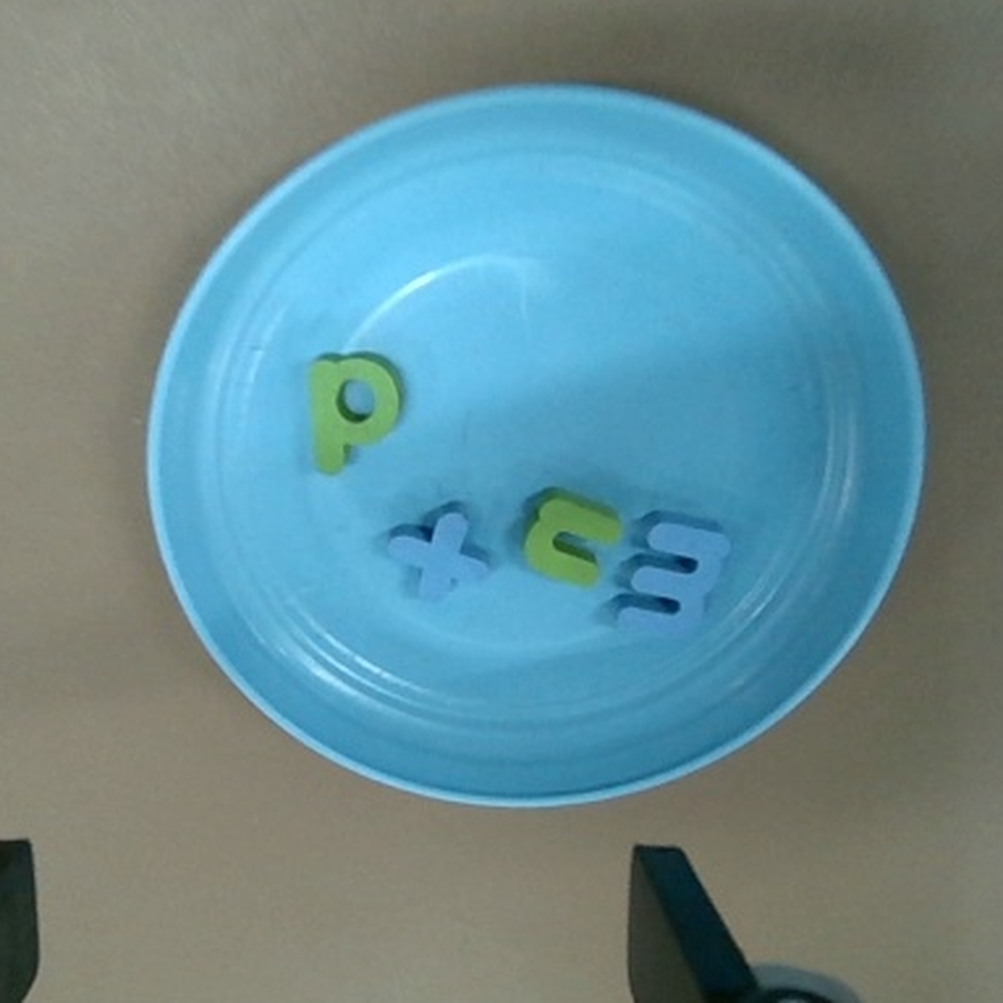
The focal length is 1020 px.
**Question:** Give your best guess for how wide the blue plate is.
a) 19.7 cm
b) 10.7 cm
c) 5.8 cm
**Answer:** a

